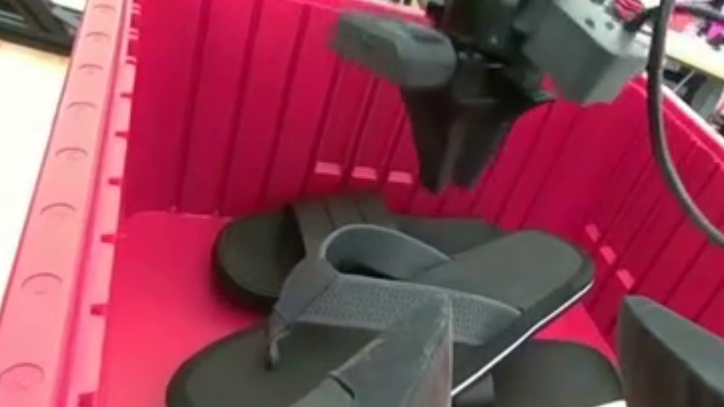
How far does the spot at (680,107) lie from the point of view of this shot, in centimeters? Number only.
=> 51.2
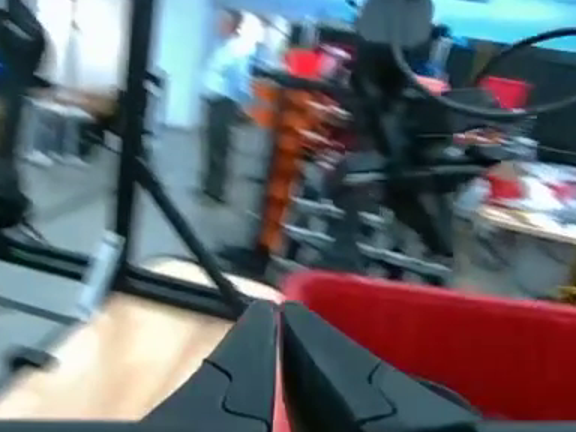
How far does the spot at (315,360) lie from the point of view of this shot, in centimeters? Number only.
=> 7.6
